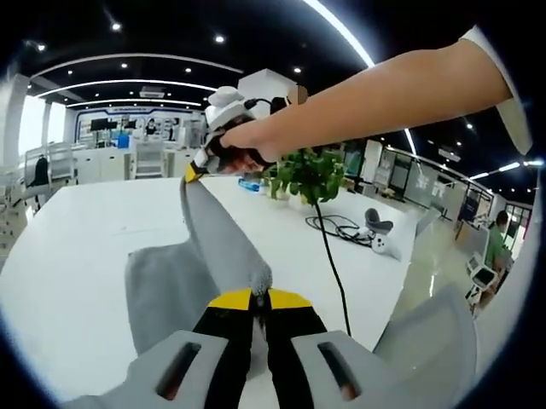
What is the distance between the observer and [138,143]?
2075 mm

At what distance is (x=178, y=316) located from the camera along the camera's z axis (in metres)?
0.237

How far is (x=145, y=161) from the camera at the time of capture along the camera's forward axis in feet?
7.254

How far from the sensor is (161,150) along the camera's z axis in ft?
7.636

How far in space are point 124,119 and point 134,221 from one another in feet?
21.121

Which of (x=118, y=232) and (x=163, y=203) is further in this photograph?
(x=163, y=203)

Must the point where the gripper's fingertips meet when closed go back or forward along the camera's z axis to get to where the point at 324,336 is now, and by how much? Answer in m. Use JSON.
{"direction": "back", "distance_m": 0.069}

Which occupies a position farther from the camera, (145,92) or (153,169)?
(145,92)

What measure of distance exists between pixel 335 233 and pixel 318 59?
351.6 centimetres

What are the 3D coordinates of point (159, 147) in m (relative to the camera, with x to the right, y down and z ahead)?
(-1.633, -0.916, 2.298)

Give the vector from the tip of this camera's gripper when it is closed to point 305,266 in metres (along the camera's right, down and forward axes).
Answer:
(0.102, 0.102, 0.327)

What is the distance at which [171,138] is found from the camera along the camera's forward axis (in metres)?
5.187

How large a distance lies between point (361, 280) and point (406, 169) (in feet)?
22.654

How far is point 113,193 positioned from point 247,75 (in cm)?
425.7

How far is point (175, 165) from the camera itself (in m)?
2.582

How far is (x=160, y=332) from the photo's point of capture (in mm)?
194

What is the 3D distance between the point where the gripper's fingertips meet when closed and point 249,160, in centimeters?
23.3

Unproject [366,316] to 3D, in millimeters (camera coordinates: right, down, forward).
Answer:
(211, 232, 293)

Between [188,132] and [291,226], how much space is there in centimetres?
346.3

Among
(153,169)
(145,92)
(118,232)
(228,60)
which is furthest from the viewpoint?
(145,92)

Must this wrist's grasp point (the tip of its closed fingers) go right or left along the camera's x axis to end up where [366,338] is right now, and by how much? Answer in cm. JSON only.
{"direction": "right", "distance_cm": 19.0}

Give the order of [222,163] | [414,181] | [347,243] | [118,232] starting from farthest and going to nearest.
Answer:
[414,181] > [347,243] > [118,232] > [222,163]

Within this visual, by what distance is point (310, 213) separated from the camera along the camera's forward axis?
84.4cm

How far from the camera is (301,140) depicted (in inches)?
8.85

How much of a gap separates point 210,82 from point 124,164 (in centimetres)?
383.8

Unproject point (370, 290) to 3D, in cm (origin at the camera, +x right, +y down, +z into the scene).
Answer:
(26.3, 21.2, 37.4)
